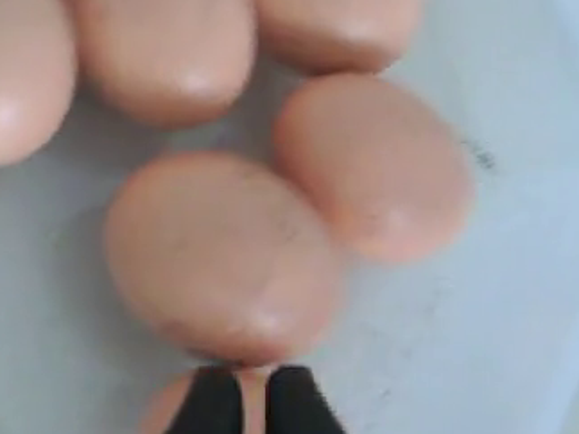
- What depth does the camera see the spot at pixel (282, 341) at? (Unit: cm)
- It's about 18.9 centimeters away.
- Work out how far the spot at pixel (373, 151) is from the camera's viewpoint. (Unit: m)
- 0.210 meters or so.
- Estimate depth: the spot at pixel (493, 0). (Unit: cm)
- About 29.6 centimeters.
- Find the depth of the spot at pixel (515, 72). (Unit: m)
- Roughly 0.295 meters.
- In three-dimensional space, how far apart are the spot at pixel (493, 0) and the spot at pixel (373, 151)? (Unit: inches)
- Looks like 4.5 inches.
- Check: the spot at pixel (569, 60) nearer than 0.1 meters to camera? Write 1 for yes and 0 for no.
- 0
